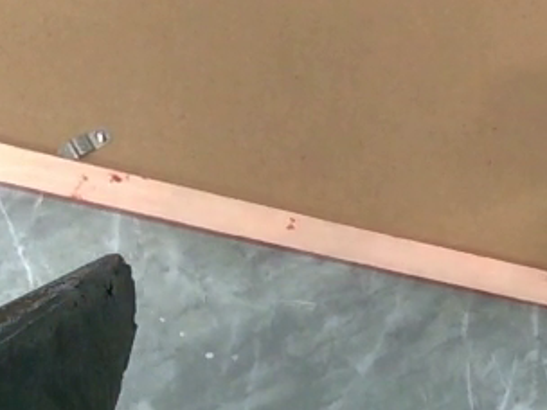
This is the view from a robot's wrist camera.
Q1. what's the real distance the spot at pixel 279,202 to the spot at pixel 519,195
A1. About 11.9cm

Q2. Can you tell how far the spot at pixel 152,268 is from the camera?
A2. About 35.3cm

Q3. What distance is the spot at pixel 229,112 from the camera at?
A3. About 36.4cm

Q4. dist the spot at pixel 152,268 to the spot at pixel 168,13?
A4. About 11.7cm

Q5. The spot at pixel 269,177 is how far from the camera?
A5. About 36.2cm

